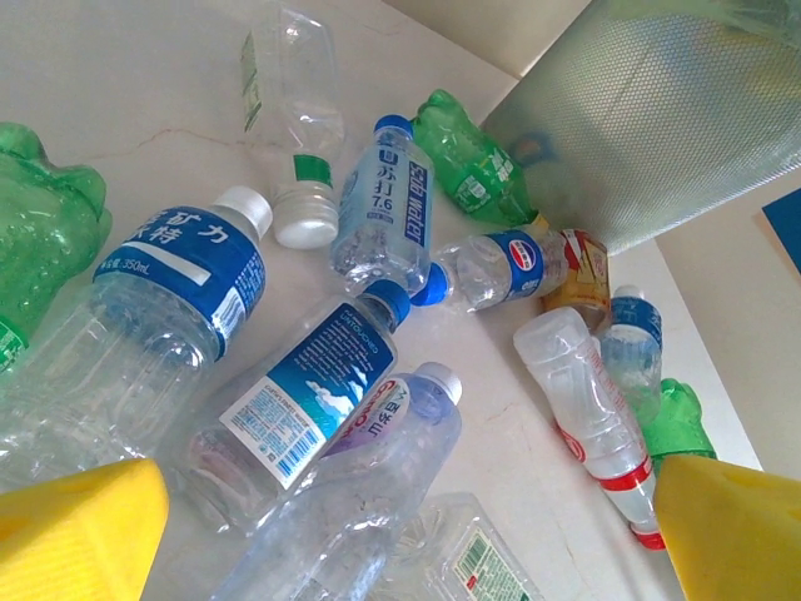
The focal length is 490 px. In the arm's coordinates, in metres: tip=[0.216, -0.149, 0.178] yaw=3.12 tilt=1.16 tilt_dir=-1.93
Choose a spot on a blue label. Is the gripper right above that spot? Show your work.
Blue label: at (184, 249)
Where the gripper would land: (169, 563)
Error right in the image ≈ -0.038 m, after correcting for the viewing angle (in raw pixels, the point is right of the landing spot)
Error up in the image ≈ 0.109 m
Image right, in the arm's axes = (cos(yaw), sin(yaw)) = (cos(3.12), sin(3.12)) = (-1.000, 0.022)
Image up, in the arm's axes = (-sin(yaw), cos(yaw)) = (-0.022, -1.000)
Move = error right · image right + error up · image up = -0.038 · (-1.000, 0.022) + 0.109 · (-0.022, -1.000) = (0.036, -0.110) m
Target = tip + move = (0.216, -0.149) + (0.036, -0.110) = (0.252, -0.259) m
Length of the move = √(0.036² + (-0.110)²) = 0.116 m
Lined up (within 0.02 m)? 0.116 ≥ 0.02, so no
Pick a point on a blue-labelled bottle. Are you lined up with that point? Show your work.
Blue-labelled bottle: at (384, 209)
Where the gripper would land: (169, 563)
Error right in the image ≈ 0.065 m
Error up in the image ≈ 0.194 m
Image right, in the arm's axes = (cos(yaw), sin(yaw)) = (cos(3.12), sin(3.12)) = (-1.000, 0.022)
Image up, in the arm's axes = (-sin(yaw), cos(yaw)) = (-0.022, -1.000)
Move = error right · image right + error up · image up = 0.065 · (-1.000, 0.022) + 0.194 · (-0.022, -1.000) = (-0.069, -0.193) m
Target = tip + move = (0.216, -0.149) + (-0.069, -0.193) = (0.147, -0.342) m
Length of the move = √((-0.069)² + (-0.193)²) = 0.205 m
Lined up (within 0.02 m)? 0.205 ≥ 0.02, so no
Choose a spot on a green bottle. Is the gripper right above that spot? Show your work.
Green bottle: at (477, 174)
Where the gripper would land: (169, 563)
Error right in the image ≈ 0.164 m
Error up in the image ≈ 0.300 m
Image right, in the arm's axes = (cos(yaw), sin(yaw)) = (cos(3.12), sin(3.12)) = (-1.000, 0.022)
Image up, in the arm's axes = (-sin(yaw), cos(yaw)) = (-0.022, -1.000)
Move = error right · image right + error up · image up = 0.164 · (-1.000, 0.022) + 0.300 · (-0.022, -1.000) = (-0.171, -0.296) m
Target = tip + move = (0.216, -0.149) + (-0.171, -0.296) = (0.045, -0.445) m
Length of the move = √((-0.171)² + (-0.296)²) = 0.342 m
Lined up (within 0.02 m)? 0.342 ≥ 0.02, so no
